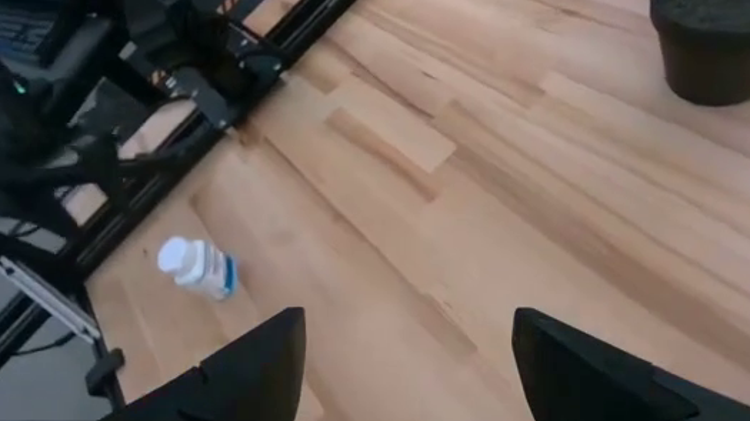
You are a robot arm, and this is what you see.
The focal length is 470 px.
What is the projected distance from the fingertips to the white bottle seen at (200, 269) along the approach direction?
Answer:
0.351 m
Is the white bottle seen at (200, 269) leftwards compared to the claw? (yes/no)
Answer:
yes
How far laterally do the gripper fingers have to travel to be aligned with the white cap seen at (172, 251)?
Answer:
left: 0.217 m
